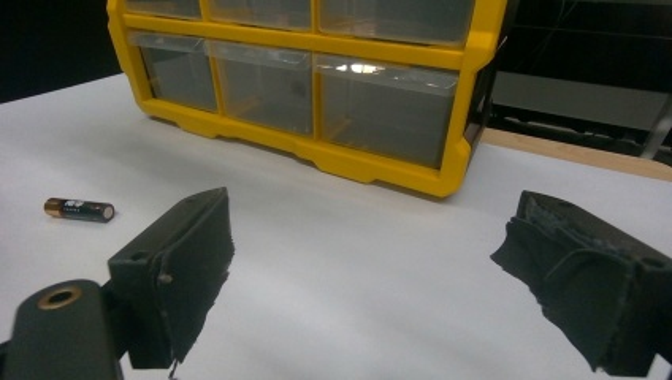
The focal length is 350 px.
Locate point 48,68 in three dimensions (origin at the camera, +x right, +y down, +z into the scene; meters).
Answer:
(-0.708, -0.298, 0.843)

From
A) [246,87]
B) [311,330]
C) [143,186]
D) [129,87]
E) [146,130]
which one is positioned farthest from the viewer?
[129,87]

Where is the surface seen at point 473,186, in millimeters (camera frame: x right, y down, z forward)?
(124, -3, 311)

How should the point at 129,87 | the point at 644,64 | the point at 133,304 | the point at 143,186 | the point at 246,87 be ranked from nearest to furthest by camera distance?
the point at 133,304
the point at 143,186
the point at 246,87
the point at 129,87
the point at 644,64

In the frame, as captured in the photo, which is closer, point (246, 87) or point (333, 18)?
point (333, 18)

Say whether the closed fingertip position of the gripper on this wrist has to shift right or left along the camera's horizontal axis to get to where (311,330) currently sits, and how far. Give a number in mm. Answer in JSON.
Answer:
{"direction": "left", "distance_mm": 22}

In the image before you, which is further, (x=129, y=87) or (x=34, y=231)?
(x=129, y=87)

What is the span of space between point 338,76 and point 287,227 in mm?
125

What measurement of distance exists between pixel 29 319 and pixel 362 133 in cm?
26.7

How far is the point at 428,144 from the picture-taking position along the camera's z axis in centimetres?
27.8

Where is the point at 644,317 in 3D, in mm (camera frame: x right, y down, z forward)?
(55, 23, 61)

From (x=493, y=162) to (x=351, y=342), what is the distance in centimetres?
24.9

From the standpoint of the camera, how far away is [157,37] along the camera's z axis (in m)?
0.356

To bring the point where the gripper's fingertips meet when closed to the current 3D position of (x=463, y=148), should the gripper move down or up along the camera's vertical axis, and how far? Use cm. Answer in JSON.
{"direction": "up", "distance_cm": 3.8}

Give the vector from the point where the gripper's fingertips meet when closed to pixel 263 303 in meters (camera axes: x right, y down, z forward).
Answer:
(-0.051, 0.061, 0.091)

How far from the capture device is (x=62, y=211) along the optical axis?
0.846ft

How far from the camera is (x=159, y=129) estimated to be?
0.407m

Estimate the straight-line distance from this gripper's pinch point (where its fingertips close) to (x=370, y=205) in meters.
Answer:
0.175

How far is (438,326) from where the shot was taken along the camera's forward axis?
0.191 m

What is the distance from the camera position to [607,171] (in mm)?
335

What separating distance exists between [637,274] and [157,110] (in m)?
0.452

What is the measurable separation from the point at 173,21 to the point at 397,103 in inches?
9.42

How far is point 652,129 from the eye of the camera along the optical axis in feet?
4.524

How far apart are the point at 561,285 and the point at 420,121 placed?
21.3cm

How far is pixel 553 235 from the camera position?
2.94 inches

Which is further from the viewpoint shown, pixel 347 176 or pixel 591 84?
pixel 591 84

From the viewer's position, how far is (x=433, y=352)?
0.585 ft
